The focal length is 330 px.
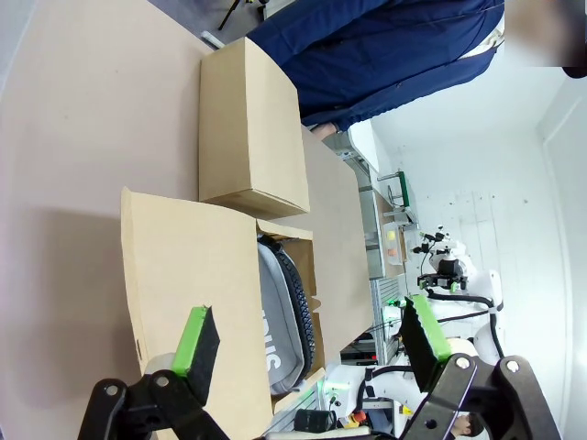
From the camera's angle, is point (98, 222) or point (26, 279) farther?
point (98, 222)

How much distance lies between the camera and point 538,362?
2.677 metres

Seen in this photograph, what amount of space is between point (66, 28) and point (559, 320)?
4.088 metres

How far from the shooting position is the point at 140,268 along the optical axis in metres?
0.216

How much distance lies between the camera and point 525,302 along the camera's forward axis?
2.873 m

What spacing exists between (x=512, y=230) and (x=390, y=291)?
1776 millimetres

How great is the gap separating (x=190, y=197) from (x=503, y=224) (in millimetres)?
3577

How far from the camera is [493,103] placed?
268.7 centimetres

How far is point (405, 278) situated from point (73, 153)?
3.196m

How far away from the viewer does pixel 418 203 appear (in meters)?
3.491

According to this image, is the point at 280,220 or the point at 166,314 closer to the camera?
the point at 166,314

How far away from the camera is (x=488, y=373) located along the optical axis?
87 mm

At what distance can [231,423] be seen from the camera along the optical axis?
0.851ft

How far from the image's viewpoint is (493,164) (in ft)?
10.392

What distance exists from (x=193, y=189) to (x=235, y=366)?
0.235m

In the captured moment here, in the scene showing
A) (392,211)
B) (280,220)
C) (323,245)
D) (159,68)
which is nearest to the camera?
(159,68)

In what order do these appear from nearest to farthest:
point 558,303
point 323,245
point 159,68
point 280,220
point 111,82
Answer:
point 111,82, point 159,68, point 280,220, point 323,245, point 558,303

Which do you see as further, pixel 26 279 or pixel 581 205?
pixel 581 205

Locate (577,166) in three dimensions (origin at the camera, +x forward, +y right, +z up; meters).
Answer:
(2.418, 2.839, 0.586)

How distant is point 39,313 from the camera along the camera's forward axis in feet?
0.696

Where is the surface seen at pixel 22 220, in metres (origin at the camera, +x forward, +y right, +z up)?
(0.210, -0.224, 0.004)

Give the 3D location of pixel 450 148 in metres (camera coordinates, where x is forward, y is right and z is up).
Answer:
(3.387, 1.763, 0.852)

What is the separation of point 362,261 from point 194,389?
109.3cm
